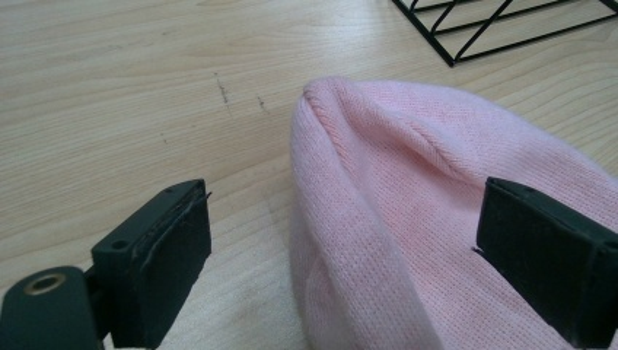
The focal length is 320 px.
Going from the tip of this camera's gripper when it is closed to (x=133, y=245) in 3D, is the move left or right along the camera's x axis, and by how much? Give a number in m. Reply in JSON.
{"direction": "left", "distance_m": 0.044}

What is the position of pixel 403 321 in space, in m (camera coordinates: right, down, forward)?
(0.027, 0.042, 0.089)

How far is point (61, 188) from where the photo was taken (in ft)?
0.548

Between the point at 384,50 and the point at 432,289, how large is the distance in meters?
0.173

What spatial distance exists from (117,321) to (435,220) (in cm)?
13.5

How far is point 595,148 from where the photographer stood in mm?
201

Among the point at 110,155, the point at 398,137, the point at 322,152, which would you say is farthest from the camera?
the point at 110,155

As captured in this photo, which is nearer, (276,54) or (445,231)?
(445,231)

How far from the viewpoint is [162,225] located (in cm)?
6.9

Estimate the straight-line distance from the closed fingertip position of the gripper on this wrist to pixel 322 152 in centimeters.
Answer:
1.8

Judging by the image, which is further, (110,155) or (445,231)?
(110,155)

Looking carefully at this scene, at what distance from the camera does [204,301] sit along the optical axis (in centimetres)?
14.4

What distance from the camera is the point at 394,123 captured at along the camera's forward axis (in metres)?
0.141

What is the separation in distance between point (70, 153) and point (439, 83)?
0.781ft

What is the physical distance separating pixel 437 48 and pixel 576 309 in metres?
0.217

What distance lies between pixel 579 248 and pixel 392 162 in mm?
91

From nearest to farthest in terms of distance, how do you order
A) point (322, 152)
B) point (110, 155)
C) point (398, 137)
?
1. point (322, 152)
2. point (398, 137)
3. point (110, 155)

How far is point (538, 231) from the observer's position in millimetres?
74

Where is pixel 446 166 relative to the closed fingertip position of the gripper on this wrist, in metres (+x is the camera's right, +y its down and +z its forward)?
(0.053, -0.010, 0.032)

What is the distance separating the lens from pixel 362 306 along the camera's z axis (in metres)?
0.099

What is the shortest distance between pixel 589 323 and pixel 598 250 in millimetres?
16

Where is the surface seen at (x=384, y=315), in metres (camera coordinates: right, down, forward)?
(0.023, 0.043, 0.095)

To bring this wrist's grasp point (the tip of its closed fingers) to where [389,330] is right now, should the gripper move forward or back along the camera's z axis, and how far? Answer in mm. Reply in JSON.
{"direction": "back", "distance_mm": 21}

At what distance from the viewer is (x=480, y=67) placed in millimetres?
233

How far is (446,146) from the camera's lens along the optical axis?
14.2 centimetres

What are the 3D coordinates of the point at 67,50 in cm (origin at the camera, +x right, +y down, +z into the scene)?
(-16.8, -8.7, 21.9)
